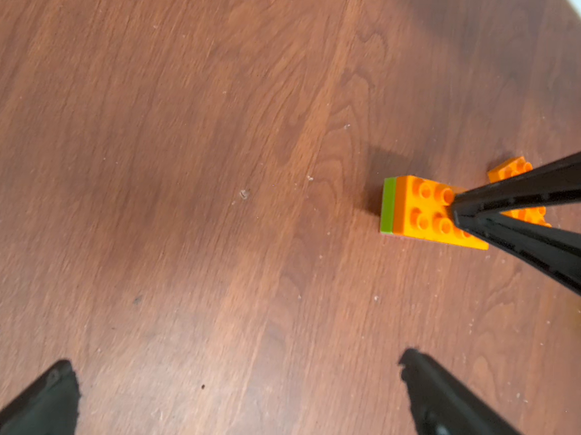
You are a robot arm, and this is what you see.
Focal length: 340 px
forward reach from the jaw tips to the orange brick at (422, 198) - 11 cm.
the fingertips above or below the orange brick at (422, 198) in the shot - Below.
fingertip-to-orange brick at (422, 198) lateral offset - Right by 10 cm.
